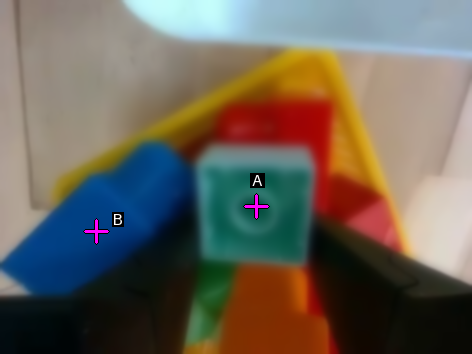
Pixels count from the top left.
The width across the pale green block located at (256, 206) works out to 1.2 inches.
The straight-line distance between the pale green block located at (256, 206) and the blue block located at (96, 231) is 1.8 inches.
